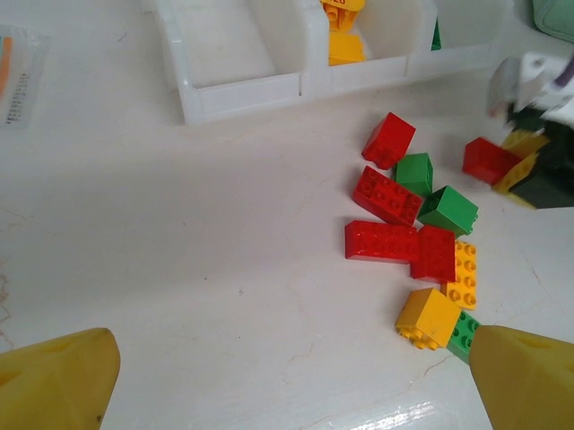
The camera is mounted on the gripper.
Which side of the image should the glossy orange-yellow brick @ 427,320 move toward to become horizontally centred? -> Left
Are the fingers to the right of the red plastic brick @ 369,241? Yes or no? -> No
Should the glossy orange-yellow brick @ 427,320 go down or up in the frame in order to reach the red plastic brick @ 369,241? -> Up
